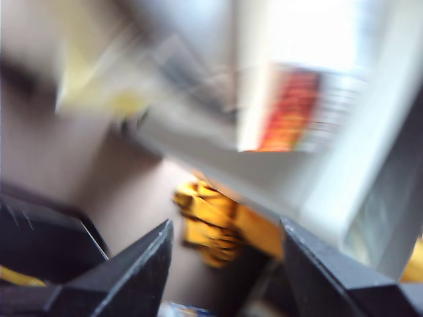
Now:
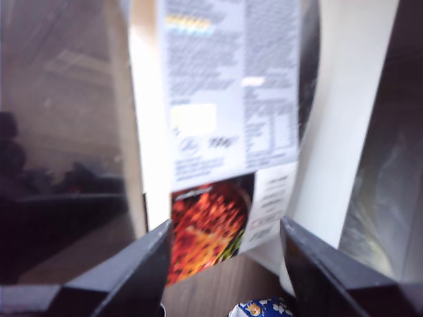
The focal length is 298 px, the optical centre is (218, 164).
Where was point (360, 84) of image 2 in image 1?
[389, 62]
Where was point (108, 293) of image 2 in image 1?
on the gripper
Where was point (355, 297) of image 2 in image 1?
on the gripper
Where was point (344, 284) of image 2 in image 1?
on the gripper
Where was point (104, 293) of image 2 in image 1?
on the gripper
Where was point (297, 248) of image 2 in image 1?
on the gripper
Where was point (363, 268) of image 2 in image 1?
on the gripper
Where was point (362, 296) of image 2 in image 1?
on the gripper
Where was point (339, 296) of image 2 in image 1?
on the gripper
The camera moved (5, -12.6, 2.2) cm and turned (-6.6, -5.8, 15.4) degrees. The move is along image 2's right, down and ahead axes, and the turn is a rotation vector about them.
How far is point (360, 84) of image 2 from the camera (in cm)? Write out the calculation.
In image 1: (389, 62)
Lens distortion: small
Corrected for the turn = (389, 62) rotated by (6.6, 5.8, -15.4) degrees = (400, -38)
Shift in y = -38 - 84 = -122 px
Pixels from centre = -38 - 164 = -202 px
Depth = (focal length · move down - pixels from centre · move ahead) / shift = (298 · (-12.6) - (-202) · 2.2) / (-122) = (-3754.8 - (-444.4)) / (-122) = -3310.4 / (-122) = 27.1 cm
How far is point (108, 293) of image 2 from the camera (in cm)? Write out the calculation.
In image 1: it moves with the camera, so can't triangulate
Depth ≈ 7.5 cm
